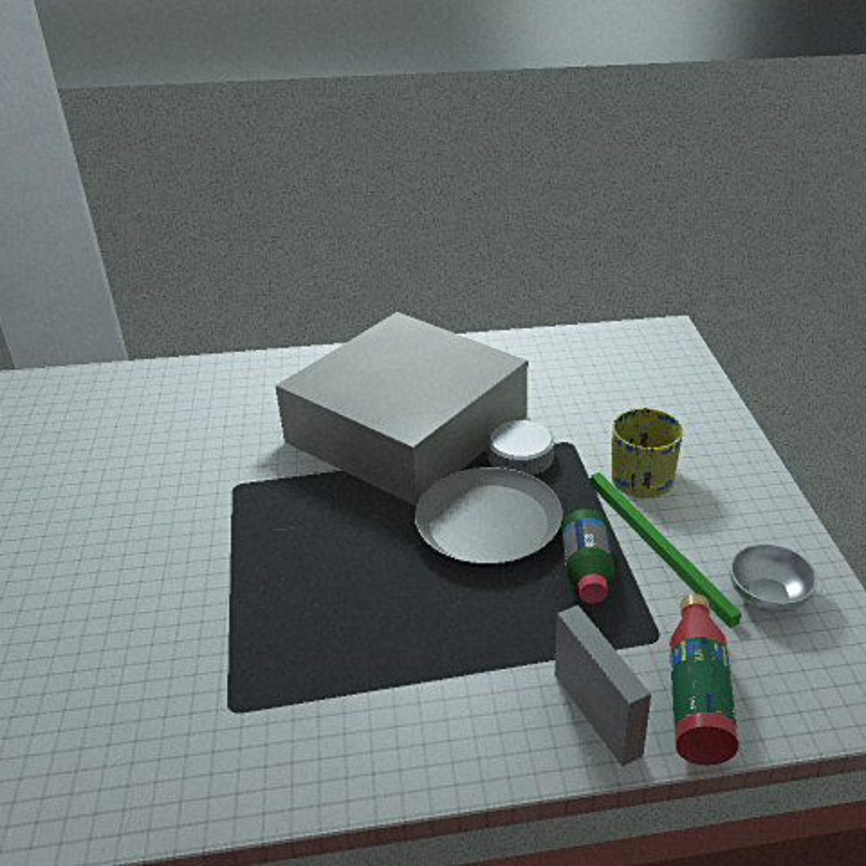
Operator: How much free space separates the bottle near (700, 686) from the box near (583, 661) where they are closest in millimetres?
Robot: 27
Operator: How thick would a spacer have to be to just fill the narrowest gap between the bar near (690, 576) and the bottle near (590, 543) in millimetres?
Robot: 42
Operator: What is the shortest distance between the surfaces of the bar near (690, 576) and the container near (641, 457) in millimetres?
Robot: 13
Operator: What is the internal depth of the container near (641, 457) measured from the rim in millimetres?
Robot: 74
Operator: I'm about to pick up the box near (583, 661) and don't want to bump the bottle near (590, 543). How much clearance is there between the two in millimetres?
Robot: 78
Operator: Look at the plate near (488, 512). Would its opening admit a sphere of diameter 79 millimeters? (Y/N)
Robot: Y
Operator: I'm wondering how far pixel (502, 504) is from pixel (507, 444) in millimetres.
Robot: 87
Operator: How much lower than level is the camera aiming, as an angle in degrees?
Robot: 36
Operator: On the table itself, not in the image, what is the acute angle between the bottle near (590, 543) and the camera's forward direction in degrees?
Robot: 4
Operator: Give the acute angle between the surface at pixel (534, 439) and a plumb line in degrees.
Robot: 90
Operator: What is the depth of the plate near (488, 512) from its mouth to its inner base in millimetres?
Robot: 16
